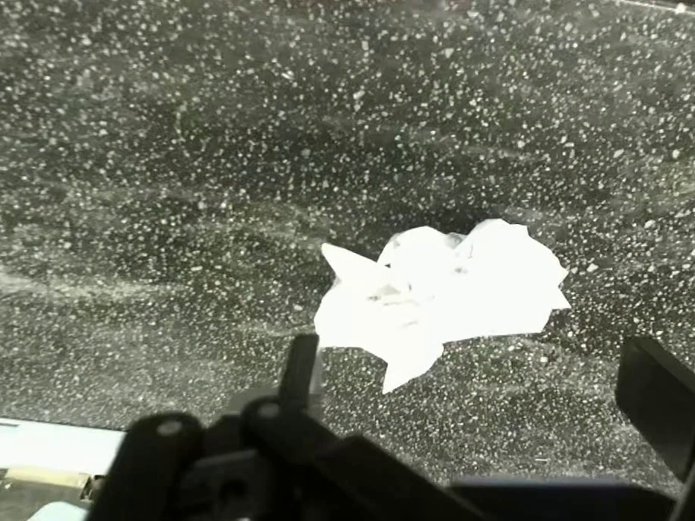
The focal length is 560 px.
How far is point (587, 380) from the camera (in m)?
0.369
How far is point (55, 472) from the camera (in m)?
0.415
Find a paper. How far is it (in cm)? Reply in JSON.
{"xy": [484, 292], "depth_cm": 27.1}
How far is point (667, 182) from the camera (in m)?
0.279
